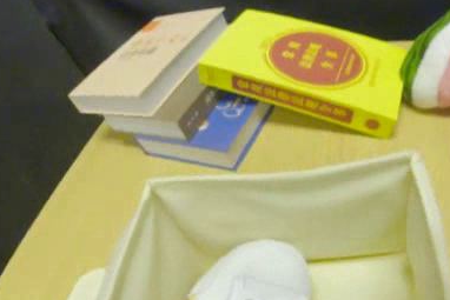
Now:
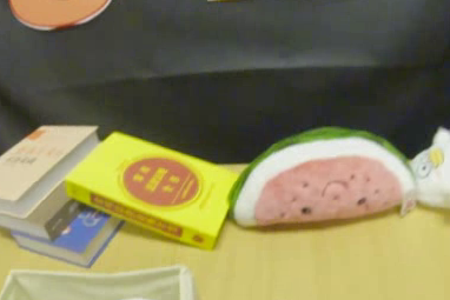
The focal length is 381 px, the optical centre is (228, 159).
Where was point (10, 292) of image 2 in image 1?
[148, 210]
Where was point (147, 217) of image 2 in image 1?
[307, 99]
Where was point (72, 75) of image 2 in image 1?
out of view
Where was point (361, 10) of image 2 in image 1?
out of view
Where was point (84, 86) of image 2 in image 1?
out of view
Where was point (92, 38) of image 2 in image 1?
out of view
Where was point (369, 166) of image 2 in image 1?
out of view
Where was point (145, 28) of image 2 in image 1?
out of view
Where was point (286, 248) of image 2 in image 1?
out of view
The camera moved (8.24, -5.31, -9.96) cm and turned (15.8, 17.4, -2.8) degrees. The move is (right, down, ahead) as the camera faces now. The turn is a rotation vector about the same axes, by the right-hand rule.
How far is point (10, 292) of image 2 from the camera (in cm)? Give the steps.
In image 1: (148, 210)
Lens distortion: too large to triangulate
Depth ≈ 30.5 cm
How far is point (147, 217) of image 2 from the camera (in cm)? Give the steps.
In image 1: (307, 99)
Lens distortion: too large to triangulate
Depth ≈ 56.9 cm
